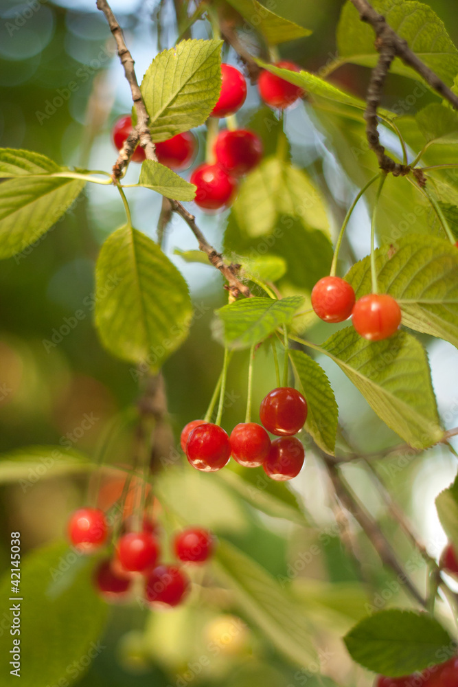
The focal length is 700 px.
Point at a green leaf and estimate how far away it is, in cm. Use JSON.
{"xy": [139, 300], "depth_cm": 30.0}
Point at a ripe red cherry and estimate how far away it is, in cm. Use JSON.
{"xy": [230, 92], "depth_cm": 31.3}
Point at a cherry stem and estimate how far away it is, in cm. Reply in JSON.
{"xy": [345, 224], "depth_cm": 24.6}
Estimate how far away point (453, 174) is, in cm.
26.6
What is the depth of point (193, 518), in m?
0.382
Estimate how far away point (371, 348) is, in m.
0.228
